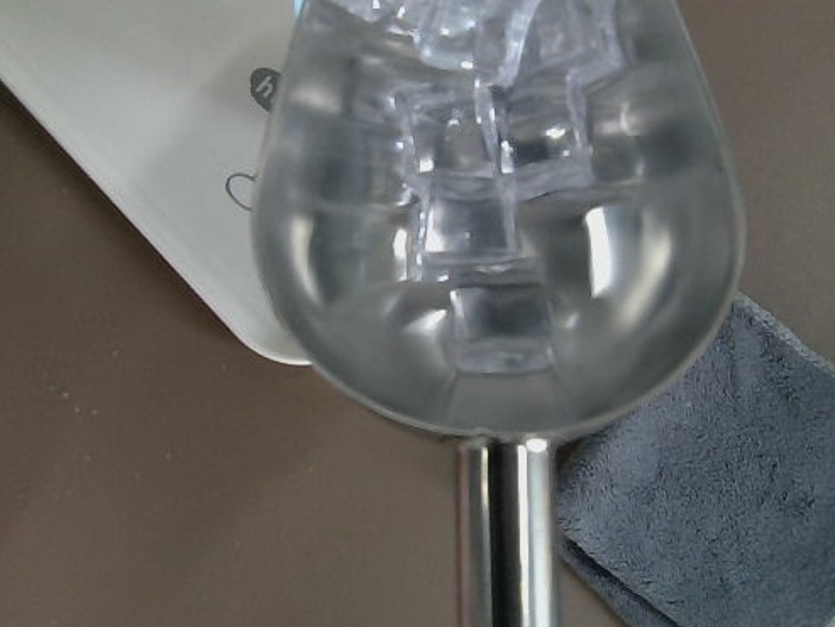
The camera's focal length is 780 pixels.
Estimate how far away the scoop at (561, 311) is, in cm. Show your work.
True span ≈ 9.0 cm
Edges: (275, 311), (727, 311)
Span in pixels = 727 - 275 = 452 px
Depth = focal length * true span / span in pixels = 780 * 9.0 / 452 = 15.5 cm
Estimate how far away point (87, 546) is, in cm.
29.9
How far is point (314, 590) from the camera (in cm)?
30.1
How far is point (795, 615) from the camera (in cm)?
30.0
